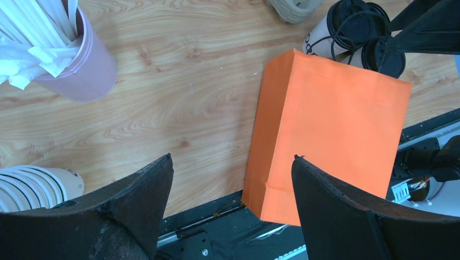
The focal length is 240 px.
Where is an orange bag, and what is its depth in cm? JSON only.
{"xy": [332, 105], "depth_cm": 36.1}
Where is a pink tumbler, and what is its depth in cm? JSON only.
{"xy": [85, 81], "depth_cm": 30.3}
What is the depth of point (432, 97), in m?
0.60
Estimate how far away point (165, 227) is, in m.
0.42
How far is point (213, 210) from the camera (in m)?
0.45
